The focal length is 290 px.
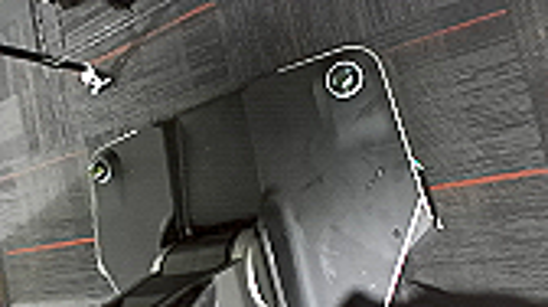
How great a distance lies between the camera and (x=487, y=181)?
0.607 metres

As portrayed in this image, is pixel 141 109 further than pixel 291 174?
Yes

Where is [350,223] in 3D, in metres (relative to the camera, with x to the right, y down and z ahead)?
(0.125, 0.100, 0.420)

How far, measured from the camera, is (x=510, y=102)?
581 millimetres

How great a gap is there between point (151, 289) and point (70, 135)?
97.4 centimetres

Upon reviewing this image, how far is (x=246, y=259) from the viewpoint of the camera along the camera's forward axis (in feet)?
1.309

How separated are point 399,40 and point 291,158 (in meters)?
0.420

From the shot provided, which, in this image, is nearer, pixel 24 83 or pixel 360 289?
pixel 360 289

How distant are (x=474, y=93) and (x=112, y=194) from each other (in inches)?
31.84

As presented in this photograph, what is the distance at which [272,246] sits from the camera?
0.439 m

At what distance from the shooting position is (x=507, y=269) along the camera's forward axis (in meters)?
0.610

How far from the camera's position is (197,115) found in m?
0.601

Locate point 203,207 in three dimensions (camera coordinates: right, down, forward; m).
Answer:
(-0.121, 0.100, 0.556)

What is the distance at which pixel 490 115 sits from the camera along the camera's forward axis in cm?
59.4

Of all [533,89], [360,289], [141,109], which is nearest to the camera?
[360,289]

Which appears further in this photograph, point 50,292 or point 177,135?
point 50,292

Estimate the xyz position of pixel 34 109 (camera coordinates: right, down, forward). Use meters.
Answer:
(-0.946, -0.190, 1.154)

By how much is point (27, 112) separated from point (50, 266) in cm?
63.7

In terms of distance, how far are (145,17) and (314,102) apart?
0.751 m

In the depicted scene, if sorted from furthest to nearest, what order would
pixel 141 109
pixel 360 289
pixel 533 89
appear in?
pixel 141 109
pixel 533 89
pixel 360 289

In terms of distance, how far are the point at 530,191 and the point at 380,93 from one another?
1.462ft

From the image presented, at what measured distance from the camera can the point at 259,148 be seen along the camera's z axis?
488mm

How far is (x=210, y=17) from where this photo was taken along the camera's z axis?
82.8 cm
